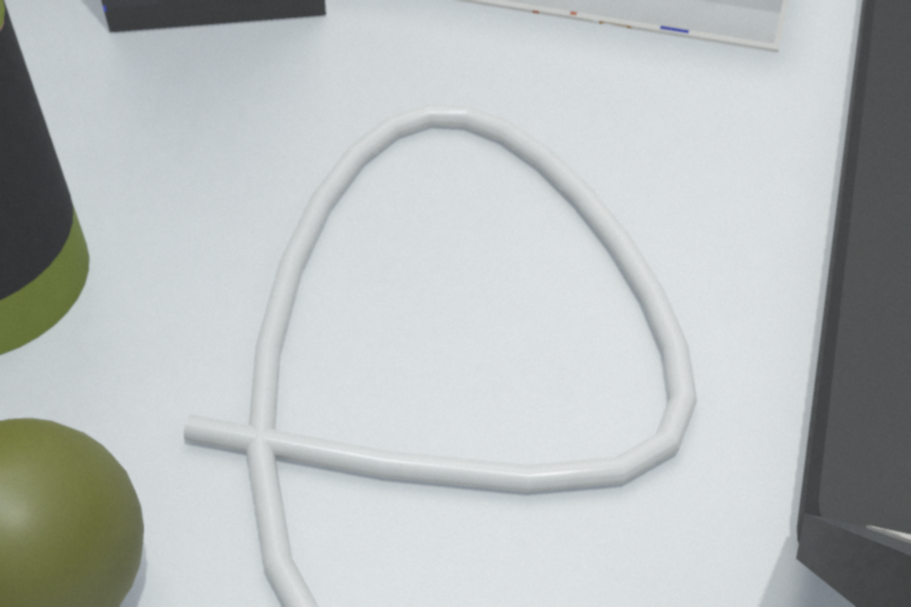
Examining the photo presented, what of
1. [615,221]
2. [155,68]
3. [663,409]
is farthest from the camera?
[155,68]

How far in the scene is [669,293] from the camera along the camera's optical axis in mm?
276

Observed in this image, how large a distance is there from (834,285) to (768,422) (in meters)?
0.032

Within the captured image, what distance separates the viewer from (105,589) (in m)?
0.209

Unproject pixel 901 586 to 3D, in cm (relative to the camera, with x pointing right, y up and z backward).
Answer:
(4.3, -2.7, -12.7)

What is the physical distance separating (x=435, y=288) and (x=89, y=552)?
0.100 m

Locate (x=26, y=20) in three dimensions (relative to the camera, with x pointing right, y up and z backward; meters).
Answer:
(-0.111, 0.073, -0.340)

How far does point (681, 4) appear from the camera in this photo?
12.83 inches

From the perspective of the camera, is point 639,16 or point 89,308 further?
point 639,16

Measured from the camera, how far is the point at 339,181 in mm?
293

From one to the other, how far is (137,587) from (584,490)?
0.273ft

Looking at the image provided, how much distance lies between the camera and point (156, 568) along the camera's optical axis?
0.236 metres

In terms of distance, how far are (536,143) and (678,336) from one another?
62mm

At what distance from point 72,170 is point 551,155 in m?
0.111

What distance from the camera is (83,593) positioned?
0.674 ft

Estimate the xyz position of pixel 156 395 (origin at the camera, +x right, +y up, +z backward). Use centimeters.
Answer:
(-6.0, -1.8, -26.1)

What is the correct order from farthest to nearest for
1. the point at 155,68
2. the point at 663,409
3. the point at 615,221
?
the point at 155,68 → the point at 615,221 → the point at 663,409

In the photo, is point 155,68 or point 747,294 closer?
point 747,294

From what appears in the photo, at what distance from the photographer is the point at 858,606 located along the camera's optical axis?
0.495 ft

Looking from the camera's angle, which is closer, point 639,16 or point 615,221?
point 615,221

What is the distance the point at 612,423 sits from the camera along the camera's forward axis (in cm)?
25.5

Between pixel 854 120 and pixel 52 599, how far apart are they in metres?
0.198

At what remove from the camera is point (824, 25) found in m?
0.333
